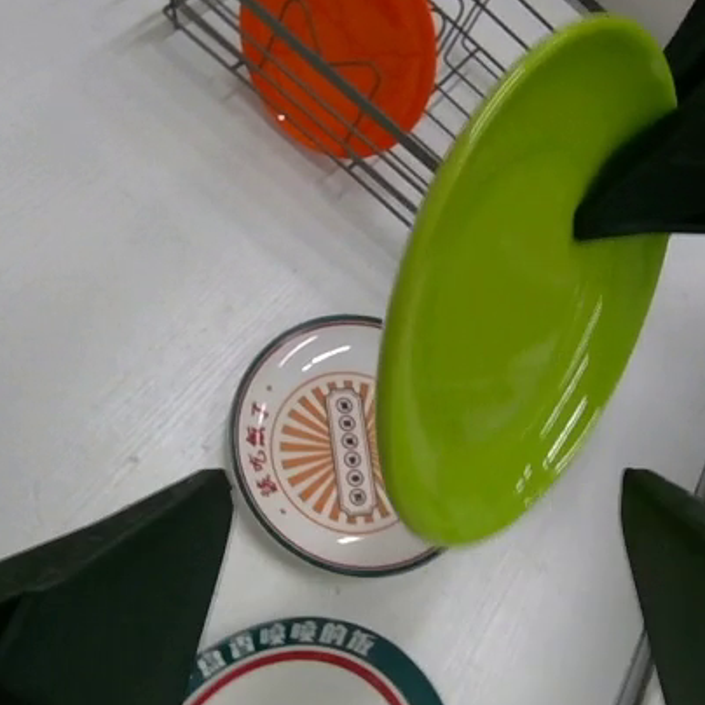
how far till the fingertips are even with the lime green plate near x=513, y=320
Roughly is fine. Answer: ~7 cm.
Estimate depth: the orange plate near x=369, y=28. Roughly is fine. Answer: ~46 cm.
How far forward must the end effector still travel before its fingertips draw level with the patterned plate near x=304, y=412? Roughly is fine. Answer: ~20 cm.
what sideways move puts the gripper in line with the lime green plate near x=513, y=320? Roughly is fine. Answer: Right: 3 cm.
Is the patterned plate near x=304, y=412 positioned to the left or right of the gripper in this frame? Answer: Left.
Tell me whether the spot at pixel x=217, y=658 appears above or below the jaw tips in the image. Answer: Below.
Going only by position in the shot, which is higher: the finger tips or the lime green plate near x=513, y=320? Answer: The lime green plate near x=513, y=320.
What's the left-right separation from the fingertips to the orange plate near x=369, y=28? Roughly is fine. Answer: Left: 4 cm.
